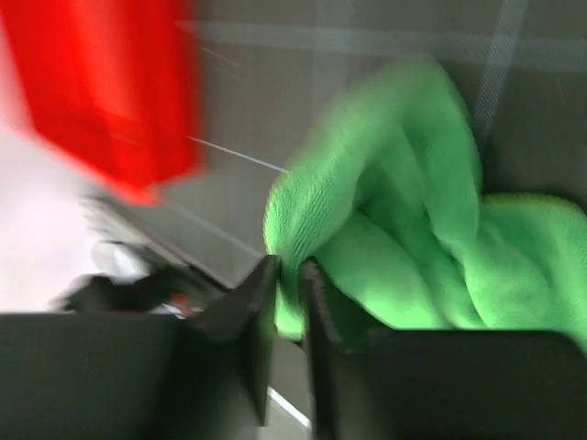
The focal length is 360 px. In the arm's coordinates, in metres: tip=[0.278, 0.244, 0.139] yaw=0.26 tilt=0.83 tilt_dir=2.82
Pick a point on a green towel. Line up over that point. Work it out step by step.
Green towel: at (380, 199)
Going straight down, the gripper lands at: (381, 208)
Error right in the picture ≈ -0.001 m
Error up in the picture ≈ 0.004 m
Picture right, in the arm's axes = (cos(yaw), sin(yaw)) = (cos(0.26), sin(0.26)) = (0.966, 0.257)
Picture up, in the arm's axes = (-sin(yaw), cos(yaw)) = (-0.257, 0.966)
Move = error right * picture right + error up * picture up = -0.001 * (0.966, 0.257) + 0.004 * (-0.257, 0.966) = (-0.002, 0.004) m
Target = tip + move = (0.278, 0.244) + (-0.002, 0.004) = (0.276, 0.248) m
Length of the move = sqrt((-0.002)^2 + 0.004^2) = 0.004 m
Lined up before moving (within 0.02 m)? 0.004 < 0.02, so yes
